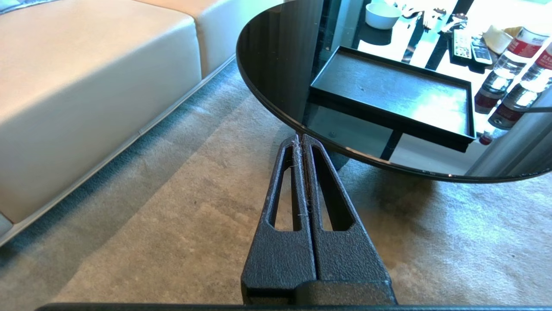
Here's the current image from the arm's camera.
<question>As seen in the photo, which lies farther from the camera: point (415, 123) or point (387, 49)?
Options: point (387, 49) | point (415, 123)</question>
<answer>point (387, 49)</answer>
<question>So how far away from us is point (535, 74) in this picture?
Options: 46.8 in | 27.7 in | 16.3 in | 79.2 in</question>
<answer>27.7 in</answer>
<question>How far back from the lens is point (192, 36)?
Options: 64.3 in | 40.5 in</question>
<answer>40.5 in</answer>
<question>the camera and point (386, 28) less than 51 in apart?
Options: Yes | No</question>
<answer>Yes</answer>
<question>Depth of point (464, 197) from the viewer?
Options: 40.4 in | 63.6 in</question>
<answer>40.4 in</answer>
